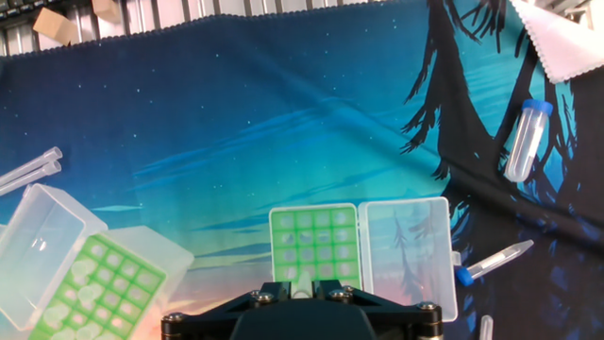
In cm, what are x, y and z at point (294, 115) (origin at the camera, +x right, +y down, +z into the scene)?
(-1.4, -7.9, 55.6)

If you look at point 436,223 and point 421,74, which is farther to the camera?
point 421,74

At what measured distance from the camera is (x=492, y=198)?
54.4 cm

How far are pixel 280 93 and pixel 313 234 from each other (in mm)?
218

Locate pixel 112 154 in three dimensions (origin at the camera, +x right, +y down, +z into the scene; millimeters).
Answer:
(-250, -28, 553)

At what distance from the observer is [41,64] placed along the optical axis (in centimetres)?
55.6

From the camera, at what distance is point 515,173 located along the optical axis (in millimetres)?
547

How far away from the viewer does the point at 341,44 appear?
559 mm

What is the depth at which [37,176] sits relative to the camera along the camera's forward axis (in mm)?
550

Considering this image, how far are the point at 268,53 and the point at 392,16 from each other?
16.9 centimetres

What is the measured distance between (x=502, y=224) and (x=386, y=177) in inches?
6.37

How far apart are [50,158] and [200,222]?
8.20 inches

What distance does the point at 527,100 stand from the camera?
1.784ft

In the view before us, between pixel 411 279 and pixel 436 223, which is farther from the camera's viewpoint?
pixel 411 279

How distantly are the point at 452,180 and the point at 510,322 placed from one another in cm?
19.9

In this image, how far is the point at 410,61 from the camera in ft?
1.836

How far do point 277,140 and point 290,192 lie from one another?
0.070 meters

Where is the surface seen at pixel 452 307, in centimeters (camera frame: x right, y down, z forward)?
(15.3, 13.7, 44.8)

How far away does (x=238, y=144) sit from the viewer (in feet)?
1.823

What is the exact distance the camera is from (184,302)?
0.549m
